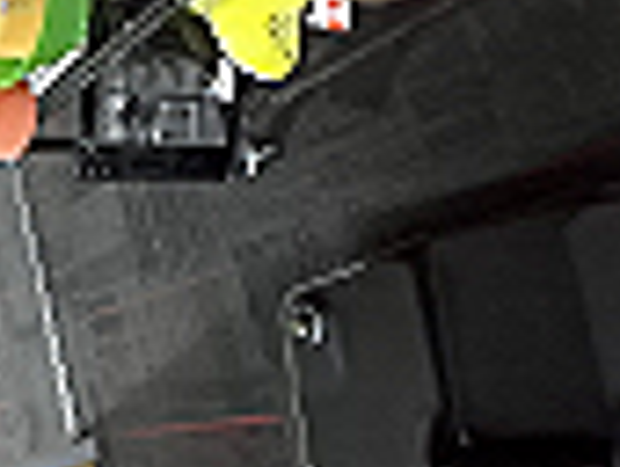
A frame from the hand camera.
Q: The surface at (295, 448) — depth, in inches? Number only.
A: 54
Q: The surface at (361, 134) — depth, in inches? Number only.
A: 47
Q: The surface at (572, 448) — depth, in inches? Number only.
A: 29
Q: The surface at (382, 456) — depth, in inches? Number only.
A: 34
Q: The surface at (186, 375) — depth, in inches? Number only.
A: 62
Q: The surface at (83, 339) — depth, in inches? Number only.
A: 73
